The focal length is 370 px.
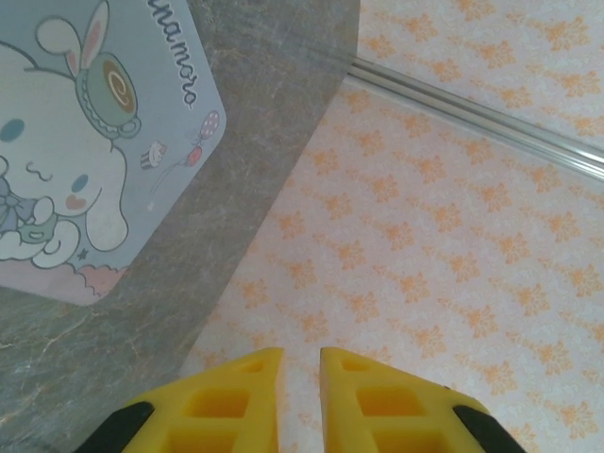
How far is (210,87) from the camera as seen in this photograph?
0.191 meters

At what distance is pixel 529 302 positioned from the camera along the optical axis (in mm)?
624

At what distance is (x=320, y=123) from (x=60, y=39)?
657 millimetres

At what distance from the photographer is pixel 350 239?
0.683 meters

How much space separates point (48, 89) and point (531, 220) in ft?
2.394

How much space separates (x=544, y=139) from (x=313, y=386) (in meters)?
0.594

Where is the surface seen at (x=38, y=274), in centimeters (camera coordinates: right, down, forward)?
(-10.3, 1.9, 14.6)

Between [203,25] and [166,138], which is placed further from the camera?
[203,25]

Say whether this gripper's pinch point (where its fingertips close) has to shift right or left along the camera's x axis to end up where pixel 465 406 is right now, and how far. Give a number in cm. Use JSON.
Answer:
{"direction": "right", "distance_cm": 2.8}

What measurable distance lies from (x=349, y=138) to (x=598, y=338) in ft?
1.777

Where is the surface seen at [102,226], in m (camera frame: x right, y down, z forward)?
(-0.088, 0.000, 0.166)

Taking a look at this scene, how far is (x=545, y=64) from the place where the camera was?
540mm

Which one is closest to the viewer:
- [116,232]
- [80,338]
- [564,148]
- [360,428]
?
[360,428]

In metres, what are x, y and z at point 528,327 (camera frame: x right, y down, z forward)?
(0.386, 0.167, 0.616)

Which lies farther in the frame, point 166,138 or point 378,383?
point 166,138

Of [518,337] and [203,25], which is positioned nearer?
[203,25]

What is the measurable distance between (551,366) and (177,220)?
24.63 inches

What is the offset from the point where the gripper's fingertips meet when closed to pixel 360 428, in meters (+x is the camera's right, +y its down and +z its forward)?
(0.009, -0.003, -0.036)

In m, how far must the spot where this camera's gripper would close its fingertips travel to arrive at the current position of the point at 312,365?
0.585

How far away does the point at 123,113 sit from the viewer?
146mm

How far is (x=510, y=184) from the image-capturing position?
0.670 meters

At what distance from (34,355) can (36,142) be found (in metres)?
0.229

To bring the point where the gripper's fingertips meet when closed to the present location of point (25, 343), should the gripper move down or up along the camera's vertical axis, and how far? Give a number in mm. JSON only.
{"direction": "down", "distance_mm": 48}

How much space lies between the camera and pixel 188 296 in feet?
1.616

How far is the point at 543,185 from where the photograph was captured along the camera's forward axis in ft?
2.172

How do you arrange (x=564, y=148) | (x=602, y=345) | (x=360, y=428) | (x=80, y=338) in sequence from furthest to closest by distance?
(x=564, y=148) → (x=602, y=345) → (x=80, y=338) → (x=360, y=428)

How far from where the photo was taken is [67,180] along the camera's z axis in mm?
138
